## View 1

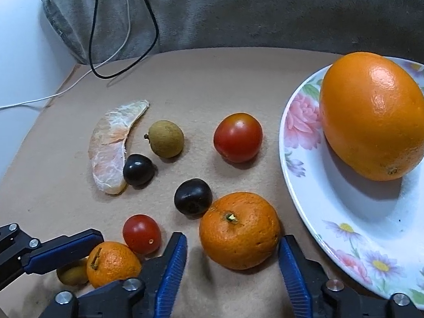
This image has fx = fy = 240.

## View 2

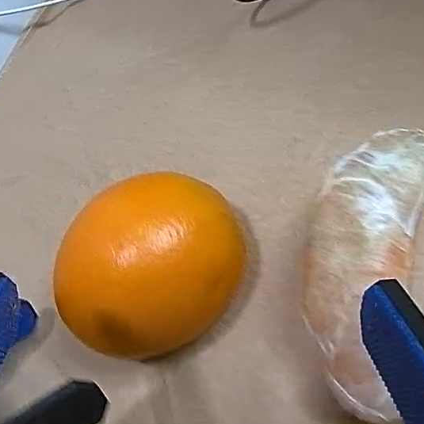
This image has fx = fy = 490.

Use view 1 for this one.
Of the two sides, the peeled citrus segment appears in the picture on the left.
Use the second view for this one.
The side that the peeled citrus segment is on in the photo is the right.
